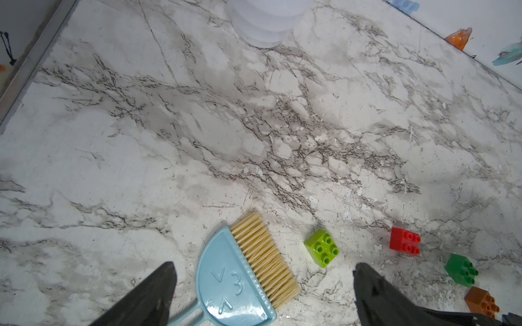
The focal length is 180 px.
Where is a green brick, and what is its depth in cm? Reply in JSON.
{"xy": [319, 245], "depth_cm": 23.2}
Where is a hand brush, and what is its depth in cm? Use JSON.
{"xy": [245, 280], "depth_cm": 22.0}
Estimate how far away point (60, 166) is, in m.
0.20
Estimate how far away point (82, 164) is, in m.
0.20
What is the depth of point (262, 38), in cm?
25.1
